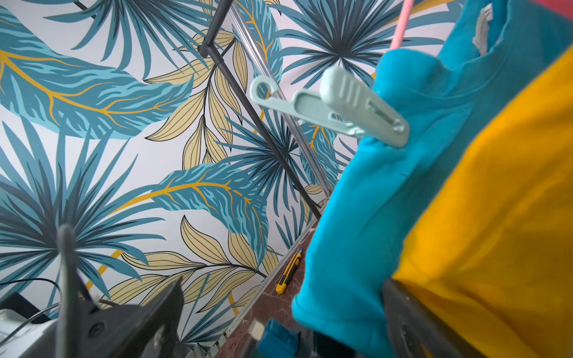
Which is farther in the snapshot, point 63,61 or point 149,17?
point 149,17

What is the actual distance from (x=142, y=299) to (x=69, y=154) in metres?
0.40

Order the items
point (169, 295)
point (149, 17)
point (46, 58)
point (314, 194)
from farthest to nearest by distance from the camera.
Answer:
point (314, 194)
point (149, 17)
point (46, 58)
point (169, 295)

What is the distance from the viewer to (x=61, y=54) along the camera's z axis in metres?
0.48

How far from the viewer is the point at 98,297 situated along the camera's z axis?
514 millimetres

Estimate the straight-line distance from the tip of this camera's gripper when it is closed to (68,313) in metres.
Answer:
0.11

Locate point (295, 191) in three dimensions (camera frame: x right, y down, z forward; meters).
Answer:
(0.062, 0.063, 0.875)

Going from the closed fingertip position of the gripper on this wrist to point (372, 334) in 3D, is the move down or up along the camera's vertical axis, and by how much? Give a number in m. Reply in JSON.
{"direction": "down", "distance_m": 0.021}

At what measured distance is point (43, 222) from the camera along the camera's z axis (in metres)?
0.46

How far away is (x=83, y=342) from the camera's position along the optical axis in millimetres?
96

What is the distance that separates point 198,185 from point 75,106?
33.8 centimetres

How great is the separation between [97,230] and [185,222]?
0.677 ft

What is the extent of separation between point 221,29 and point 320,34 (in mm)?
360

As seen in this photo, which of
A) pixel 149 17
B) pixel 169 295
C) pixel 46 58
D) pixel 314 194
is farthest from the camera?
pixel 314 194

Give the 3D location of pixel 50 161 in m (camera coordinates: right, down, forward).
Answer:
(-0.539, -0.033, 0.468)

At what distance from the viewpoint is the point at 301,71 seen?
693 mm

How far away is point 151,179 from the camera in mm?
578

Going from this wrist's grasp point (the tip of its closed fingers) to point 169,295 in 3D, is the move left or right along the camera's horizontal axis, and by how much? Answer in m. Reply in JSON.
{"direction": "left", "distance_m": 0.047}

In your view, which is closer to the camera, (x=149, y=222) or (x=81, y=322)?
(x=81, y=322)

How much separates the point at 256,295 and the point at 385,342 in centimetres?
66.5

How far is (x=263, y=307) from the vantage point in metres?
0.62

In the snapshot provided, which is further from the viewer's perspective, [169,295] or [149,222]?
[149,222]

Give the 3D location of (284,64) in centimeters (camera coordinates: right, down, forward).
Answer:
(1.2, -37.5, 72.5)

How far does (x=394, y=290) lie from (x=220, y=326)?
78.2cm

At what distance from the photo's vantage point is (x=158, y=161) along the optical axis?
587 mm

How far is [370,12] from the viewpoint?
477mm

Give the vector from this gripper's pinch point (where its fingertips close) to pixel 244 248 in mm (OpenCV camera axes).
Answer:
(-137, 197, 642)
